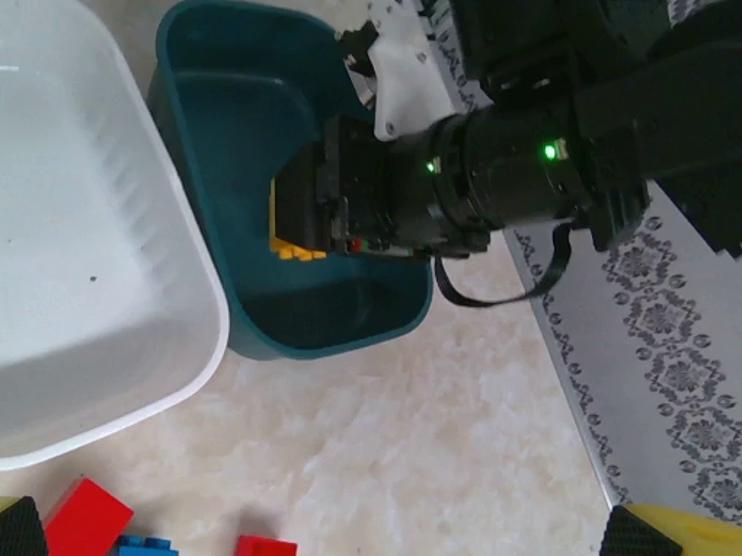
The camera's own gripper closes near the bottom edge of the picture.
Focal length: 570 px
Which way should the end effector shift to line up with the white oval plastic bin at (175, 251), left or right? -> left
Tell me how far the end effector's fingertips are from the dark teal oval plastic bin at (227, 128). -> 38.2 centimeters
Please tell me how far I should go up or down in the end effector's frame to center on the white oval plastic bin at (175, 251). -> 3.7 centimeters down
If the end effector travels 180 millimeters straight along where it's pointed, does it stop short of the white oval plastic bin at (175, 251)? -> yes
